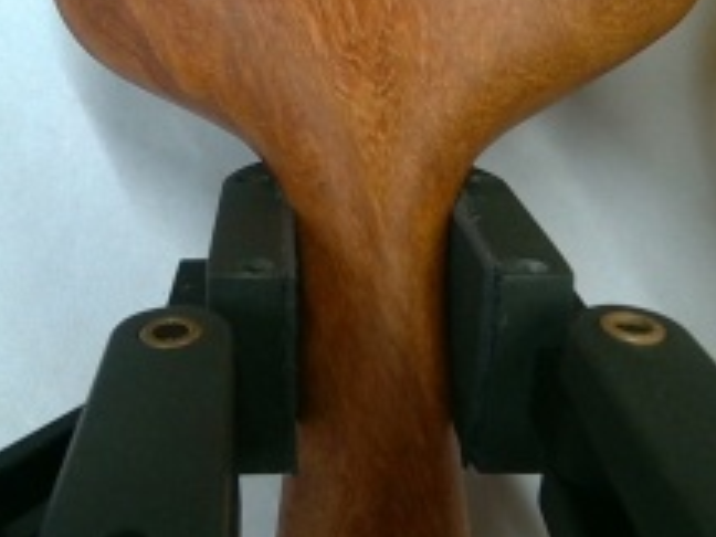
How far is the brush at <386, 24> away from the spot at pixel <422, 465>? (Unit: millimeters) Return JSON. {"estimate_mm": 50}
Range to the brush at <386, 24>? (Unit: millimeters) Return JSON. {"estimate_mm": 81}
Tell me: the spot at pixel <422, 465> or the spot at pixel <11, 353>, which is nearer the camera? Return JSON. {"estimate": "spot at pixel <422, 465>"}
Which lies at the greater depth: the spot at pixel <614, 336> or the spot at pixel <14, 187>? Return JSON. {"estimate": "spot at pixel <14, 187>"}
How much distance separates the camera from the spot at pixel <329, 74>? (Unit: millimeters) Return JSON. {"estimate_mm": 82}
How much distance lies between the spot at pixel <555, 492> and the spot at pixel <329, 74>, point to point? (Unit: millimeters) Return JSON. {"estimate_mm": 52}
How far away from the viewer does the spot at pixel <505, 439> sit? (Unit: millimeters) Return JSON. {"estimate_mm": 85}
